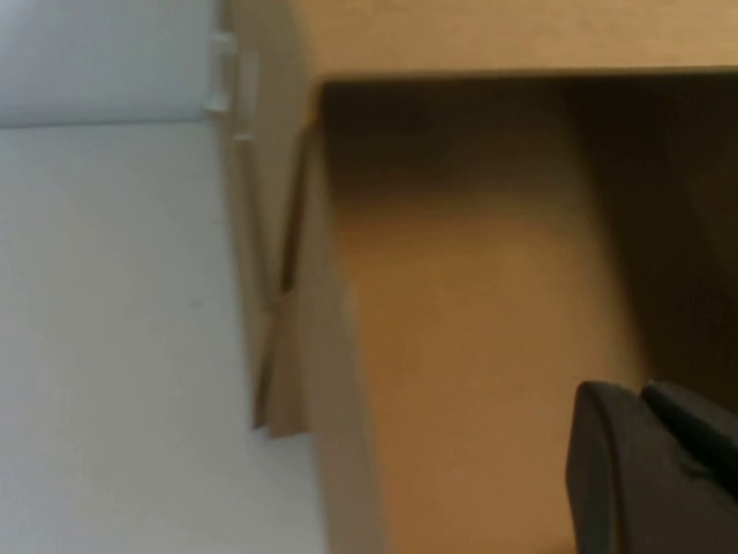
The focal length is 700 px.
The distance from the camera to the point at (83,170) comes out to 0.524 m.
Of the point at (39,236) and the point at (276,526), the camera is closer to the point at (276,526).
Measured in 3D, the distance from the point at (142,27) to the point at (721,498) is 0.493 m.
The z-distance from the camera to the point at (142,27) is 0.486 m.
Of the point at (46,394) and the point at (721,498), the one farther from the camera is the point at (46,394).
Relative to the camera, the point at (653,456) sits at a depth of 0.088 m.
